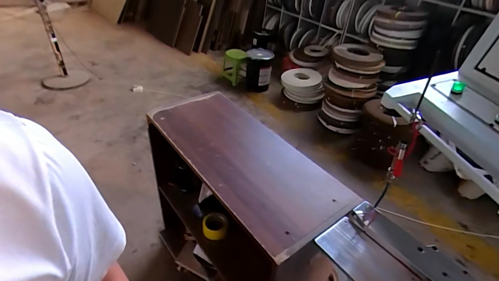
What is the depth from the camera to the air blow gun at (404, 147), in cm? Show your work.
Edges: (418, 117), (388, 181)
True size parallel to the image plane ~ 19.7 cm
Apparent size = sqrt((418 - 388)**2 + (181 - 117)**2) = 71 px
Focal length ~ 290 px
Distance = focal length * true size / apparent size = 290 * 19.7 / 71 = 80.5 cm
